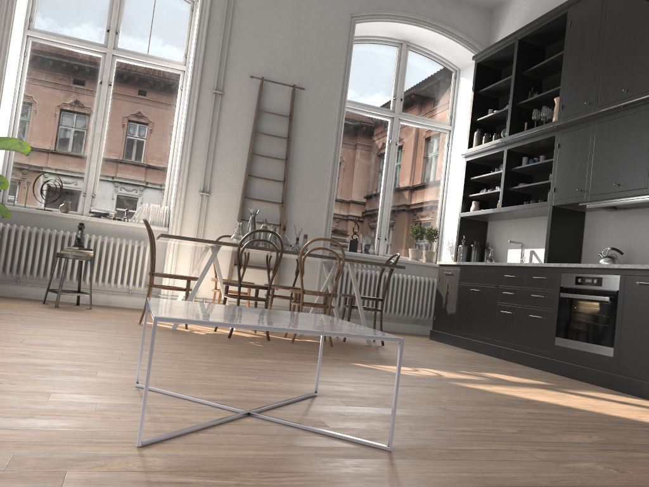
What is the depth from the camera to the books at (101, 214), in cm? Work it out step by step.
Edges: (89, 213), (114, 215)
True size parallel to the image plane ≈ 28.1 cm
Apparent size = sqrt((114 - 89)^2 + (215 - 213)^2) = 25 px
Focal length ≈ 560 px
Depth = focal length * true size / apparent size = 560 * 28.1 / 25 = 629.4 cm
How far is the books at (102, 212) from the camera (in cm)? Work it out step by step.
Edges: (89, 210), (114, 212)
True size parallel to the image plane ≈ 28.0 cm
Apparent size = sqrt((114 - 89)^2 + (212 - 210)^2) = 25 px
Depth = focal length * true size / apparent size = 560 * 28.0 / 25 = 627.2 cm
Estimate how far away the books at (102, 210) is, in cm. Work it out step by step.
Edges: (89, 210), (116, 211)
True size parallel to the image plane ≈ 29.2 cm
Apparent size = sqrt((116 - 89)^2 + (211 - 210)^2) = 27 px
Depth = focal length * true size / apparent size = 560 * 29.2 / 27 = 605.6 cm
